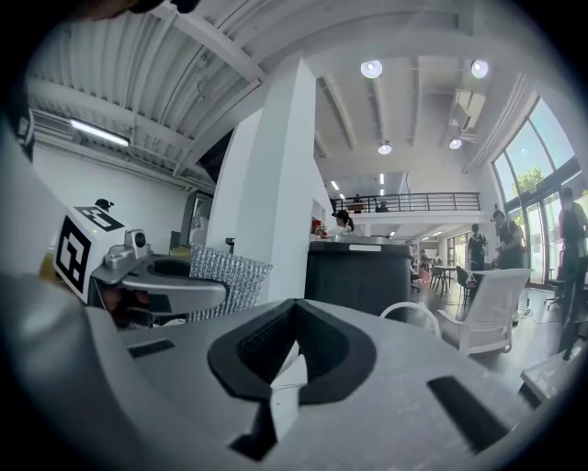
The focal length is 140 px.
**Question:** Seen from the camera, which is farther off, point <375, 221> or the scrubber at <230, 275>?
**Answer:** point <375, 221>

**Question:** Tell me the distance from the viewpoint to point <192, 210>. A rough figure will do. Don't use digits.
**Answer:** one hundred sixty-six centimetres

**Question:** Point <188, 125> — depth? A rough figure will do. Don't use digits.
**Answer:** one hundred forty-three centimetres

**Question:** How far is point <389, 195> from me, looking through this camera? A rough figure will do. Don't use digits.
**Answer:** five hundred fifty-six centimetres

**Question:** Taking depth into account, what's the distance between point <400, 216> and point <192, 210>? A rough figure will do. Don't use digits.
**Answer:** six hundred fifty-three centimetres

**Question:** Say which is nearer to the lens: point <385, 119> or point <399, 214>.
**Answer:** point <385, 119>

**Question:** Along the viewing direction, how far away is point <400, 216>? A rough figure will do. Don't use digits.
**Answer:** four hundred ninety-three centimetres

